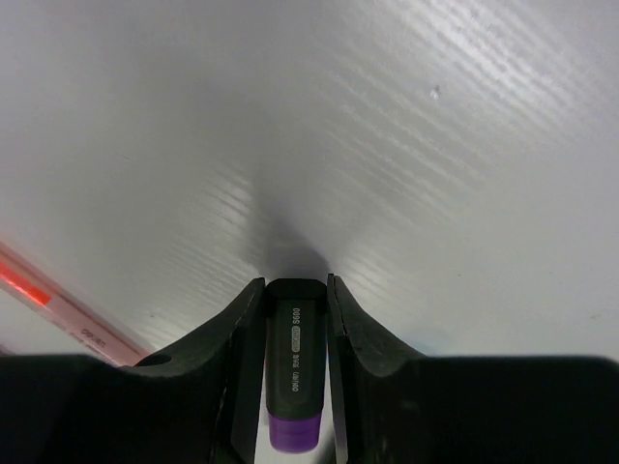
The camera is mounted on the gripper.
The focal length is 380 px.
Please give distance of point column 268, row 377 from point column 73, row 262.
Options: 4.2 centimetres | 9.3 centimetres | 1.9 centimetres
9.3 centimetres

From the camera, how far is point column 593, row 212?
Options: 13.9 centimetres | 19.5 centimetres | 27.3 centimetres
13.9 centimetres

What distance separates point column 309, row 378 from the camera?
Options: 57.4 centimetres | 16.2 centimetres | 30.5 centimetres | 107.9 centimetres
16.2 centimetres

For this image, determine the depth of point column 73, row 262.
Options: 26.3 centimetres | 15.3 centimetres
15.3 centimetres

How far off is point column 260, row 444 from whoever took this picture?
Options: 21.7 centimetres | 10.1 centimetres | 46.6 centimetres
21.7 centimetres

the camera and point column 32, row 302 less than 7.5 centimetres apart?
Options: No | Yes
No

